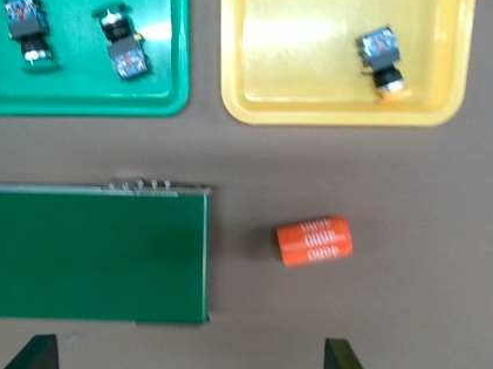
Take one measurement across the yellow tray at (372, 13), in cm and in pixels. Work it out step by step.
True span ≈ 26.5 cm
Edges: (221, 13), (472, 13)
Apparent span = 472 - 221 = 251 px
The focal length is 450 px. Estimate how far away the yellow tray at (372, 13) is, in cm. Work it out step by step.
Depth = focal length · true span / apparent span = 450 · 26.5 / 251 = 47.5 cm
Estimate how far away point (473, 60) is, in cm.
51.1
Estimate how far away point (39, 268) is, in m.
0.498
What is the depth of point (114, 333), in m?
0.594
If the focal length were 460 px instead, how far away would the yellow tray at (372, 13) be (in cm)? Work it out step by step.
Depth = focal length · true span / apparent span = 460 · 26.5 / 251 = 48.6 cm
